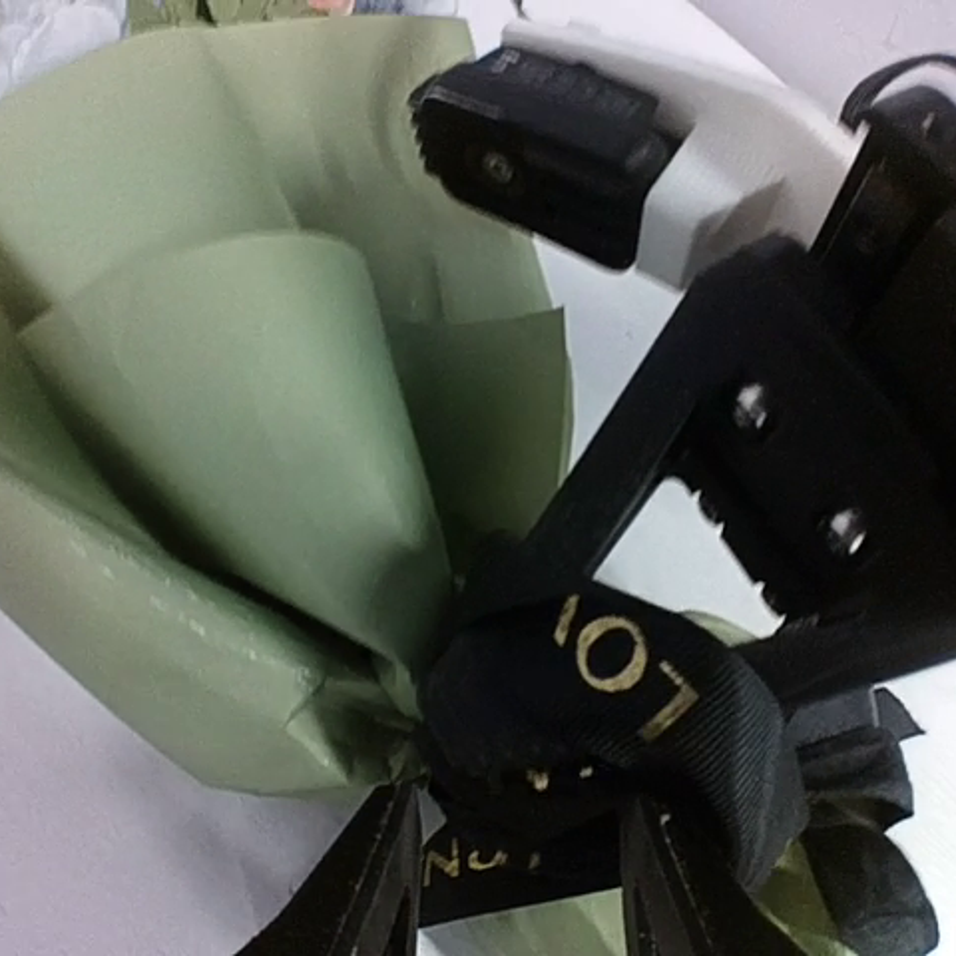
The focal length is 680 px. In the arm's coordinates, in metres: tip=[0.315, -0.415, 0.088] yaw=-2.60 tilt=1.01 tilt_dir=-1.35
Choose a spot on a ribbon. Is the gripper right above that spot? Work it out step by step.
Ribbon: pixel (648, 696)
Going straight down, the gripper lands at: (532, 808)
Error right in the picture ~ 0.004 m
Error up in the picture ~ 0.014 m
Picture right, in the arm's axes = (cos(yaw), sin(yaw)) = (cos(-2.60), sin(-2.60)) = (-0.857, -0.516)
Picture up, in the arm's axes = (-sin(yaw), cos(yaw)) = (0.516, -0.857)
Move = error right * picture right + error up * picture up = 0.004 * (-0.857, -0.516) + 0.014 * (0.516, -0.857) = (0.004, -0.014) m
New position = tip + move = (0.315, -0.415) + (0.004, -0.014) = (0.319, -0.429) m
Distance to move = sqrt(0.004**2 + (-0.014)**2) = 0.015 m
Lined up (within 0.02 m)? 0.015 < 0.02, so yes
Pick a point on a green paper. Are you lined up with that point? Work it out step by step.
Green paper: pixel (210, 397)
Going straight down, the gripper lands at: (532, 808)
Error right in the picture ~ -0.058 m
Error up in the picture ~ 0.061 m
Picture right, in the arm's axes = (cos(yaw), sin(yaw)) = (cos(-2.60), sin(-2.60)) = (-0.857, -0.516)
Picture up, in the arm's axes = (-sin(yaw), cos(yaw)) = (0.516, -0.857)
Move = error right * picture right + error up * picture up = -0.058 * (-0.857, -0.516) + 0.061 * (0.516, -0.857) = (0.081, -0.022) m
New position = tip + move = (0.315, -0.415) + (0.081, -0.022) = (0.396, -0.437) m
Distance to move = sqrt(0.081**2 + (-0.022)**2) = 0.084 m
Lined up (within 0.02 m)? 0.084 >= 0.02, so no
